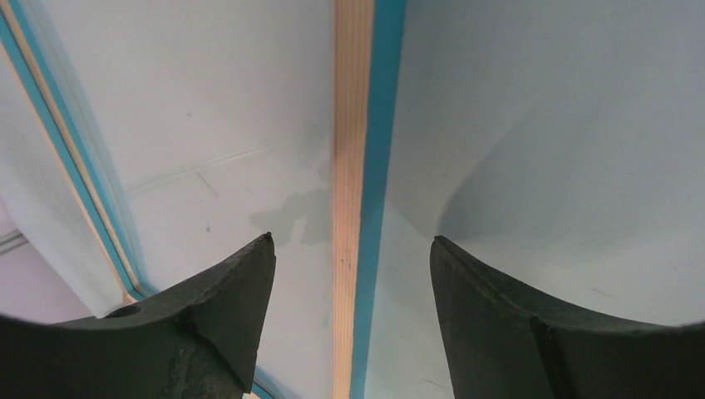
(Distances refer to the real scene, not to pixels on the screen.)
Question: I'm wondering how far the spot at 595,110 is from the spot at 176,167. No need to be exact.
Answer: About 0.25 m.

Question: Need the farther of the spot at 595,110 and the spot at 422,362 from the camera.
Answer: The spot at 422,362.

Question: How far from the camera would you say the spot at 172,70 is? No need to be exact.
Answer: About 0.20 m.

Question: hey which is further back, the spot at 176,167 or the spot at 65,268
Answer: The spot at 65,268.

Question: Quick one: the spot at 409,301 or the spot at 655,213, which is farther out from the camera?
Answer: The spot at 409,301.

